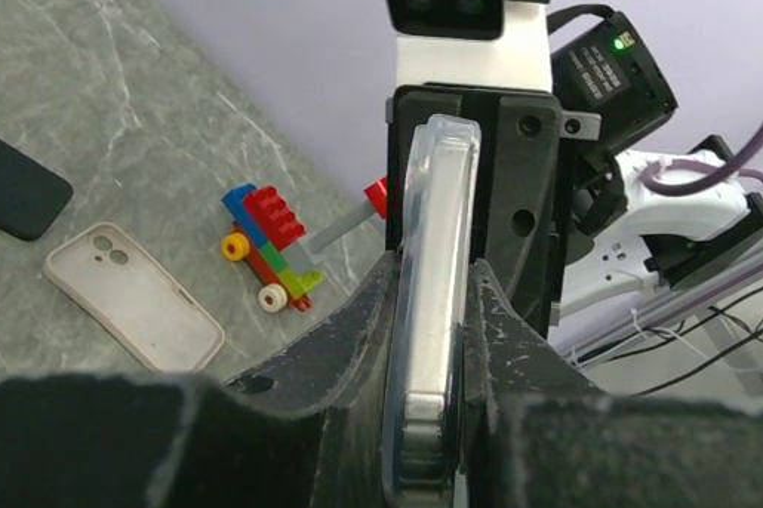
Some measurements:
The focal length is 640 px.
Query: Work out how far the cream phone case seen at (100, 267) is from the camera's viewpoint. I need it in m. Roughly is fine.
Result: approx. 0.54 meters
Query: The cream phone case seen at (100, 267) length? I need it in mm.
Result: approx. 154 millimeters
